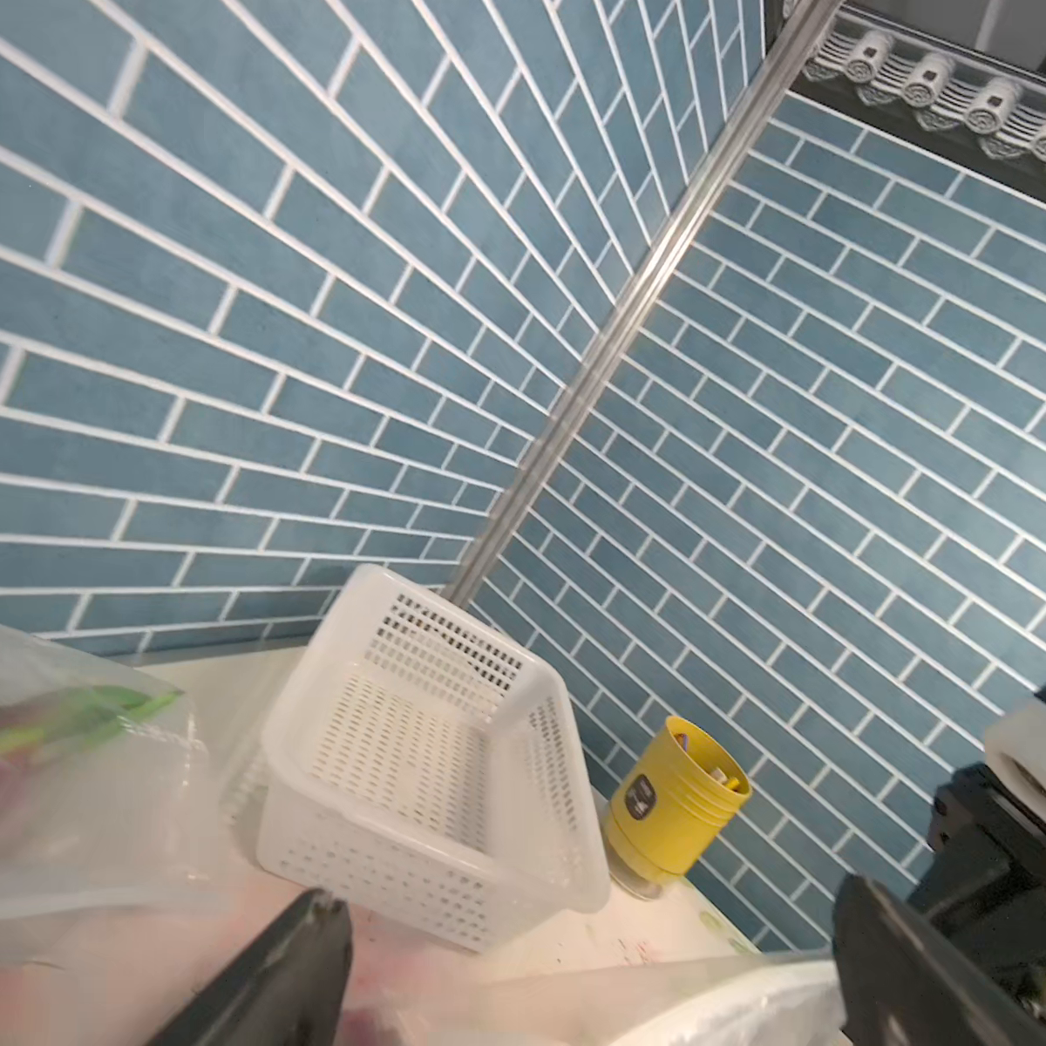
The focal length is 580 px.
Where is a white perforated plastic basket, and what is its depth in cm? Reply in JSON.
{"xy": [454, 852], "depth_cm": 37.5}
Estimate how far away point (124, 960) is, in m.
0.312
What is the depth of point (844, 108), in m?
0.729
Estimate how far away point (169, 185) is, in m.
0.335
